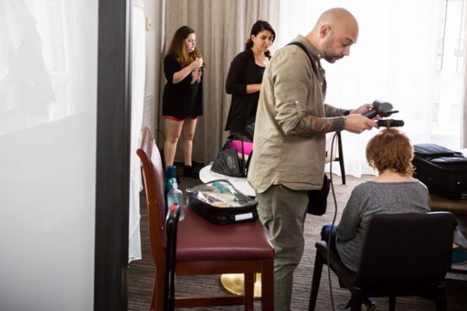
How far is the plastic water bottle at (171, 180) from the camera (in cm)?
265.2
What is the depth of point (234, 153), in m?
2.828
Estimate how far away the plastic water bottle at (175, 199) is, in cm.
213.3
